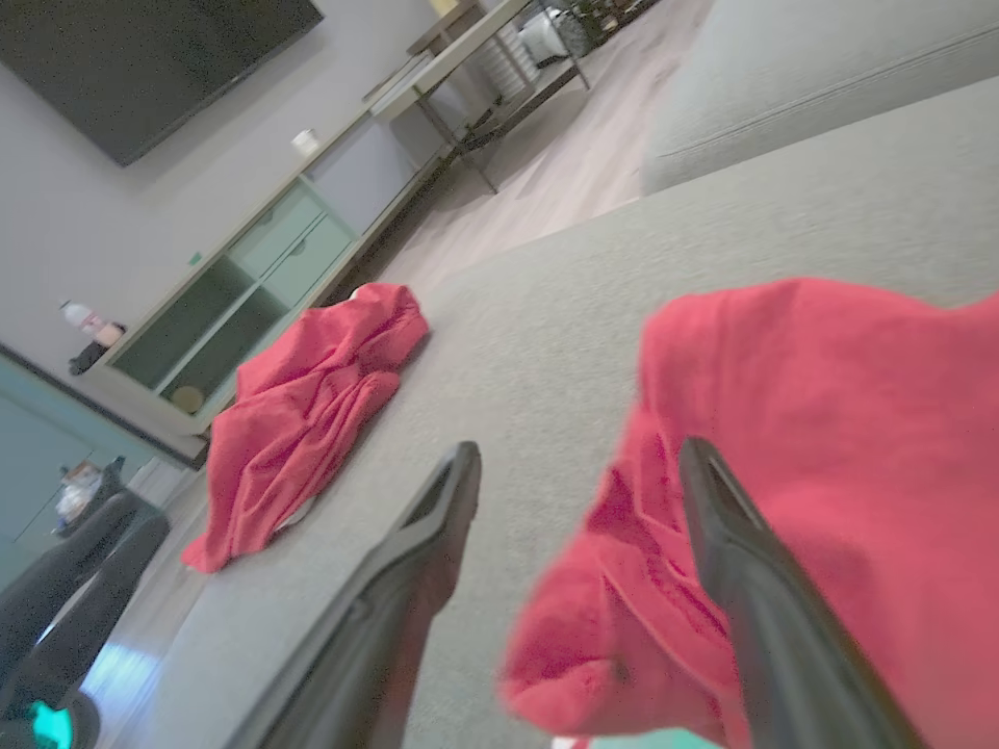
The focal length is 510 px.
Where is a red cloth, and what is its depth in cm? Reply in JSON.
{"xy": [319, 381], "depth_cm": 37.3}
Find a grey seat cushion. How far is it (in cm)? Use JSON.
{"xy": [801, 66], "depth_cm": 41.6}
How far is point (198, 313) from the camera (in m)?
1.81
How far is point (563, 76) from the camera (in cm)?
222.2
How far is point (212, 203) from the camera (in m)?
2.03
